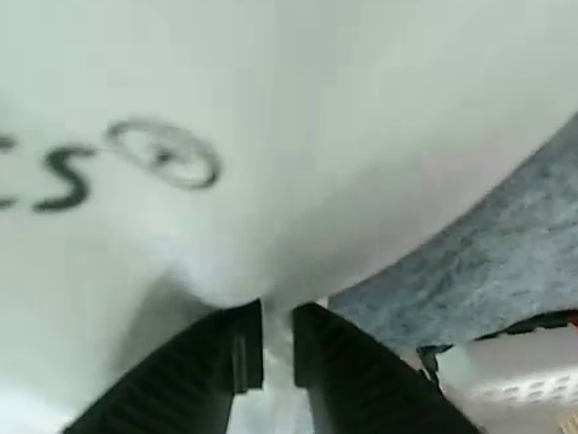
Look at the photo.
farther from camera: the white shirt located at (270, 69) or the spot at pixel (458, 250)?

the spot at pixel (458, 250)

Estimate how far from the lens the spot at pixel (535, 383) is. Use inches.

~7.1 inches

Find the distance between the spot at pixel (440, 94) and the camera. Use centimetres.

~10.4 centimetres

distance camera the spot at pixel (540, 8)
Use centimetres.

~9.5 centimetres

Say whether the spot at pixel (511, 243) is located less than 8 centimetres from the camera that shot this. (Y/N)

N

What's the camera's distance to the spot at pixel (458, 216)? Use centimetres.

~13.4 centimetres

